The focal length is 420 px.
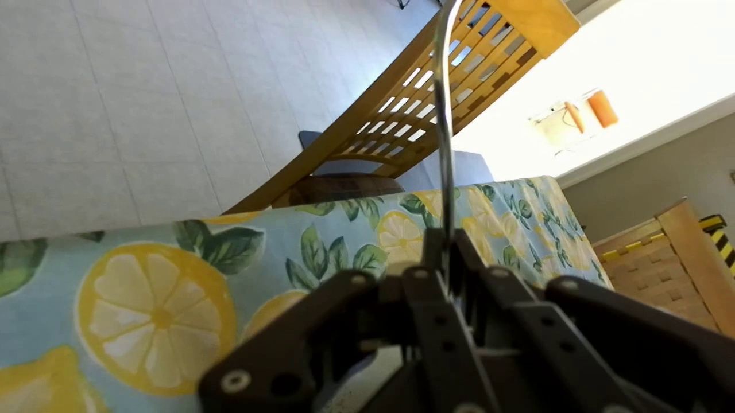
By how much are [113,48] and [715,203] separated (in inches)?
111.67

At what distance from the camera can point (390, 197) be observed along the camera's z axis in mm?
421

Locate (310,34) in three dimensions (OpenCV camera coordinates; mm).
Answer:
(-277, -817, 1984)

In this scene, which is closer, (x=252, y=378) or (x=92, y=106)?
(x=252, y=378)

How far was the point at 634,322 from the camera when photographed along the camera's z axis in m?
0.104

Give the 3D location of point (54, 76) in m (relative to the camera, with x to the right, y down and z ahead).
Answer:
(-0.748, -0.311, 1.003)

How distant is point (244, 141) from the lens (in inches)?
53.89

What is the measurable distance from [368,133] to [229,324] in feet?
2.033

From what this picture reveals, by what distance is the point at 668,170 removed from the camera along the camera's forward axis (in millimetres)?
2407

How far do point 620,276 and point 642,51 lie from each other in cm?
321.5

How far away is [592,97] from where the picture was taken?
175.89 inches

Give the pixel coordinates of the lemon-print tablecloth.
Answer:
[155, 319]

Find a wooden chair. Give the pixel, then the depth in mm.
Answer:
[396, 123], 852 mm

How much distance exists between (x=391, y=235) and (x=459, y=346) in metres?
0.301

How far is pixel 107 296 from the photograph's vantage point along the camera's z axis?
197 mm

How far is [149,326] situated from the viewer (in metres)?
0.205

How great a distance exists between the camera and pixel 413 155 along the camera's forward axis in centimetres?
101.5

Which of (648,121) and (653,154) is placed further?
(648,121)

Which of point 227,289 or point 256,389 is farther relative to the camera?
point 227,289
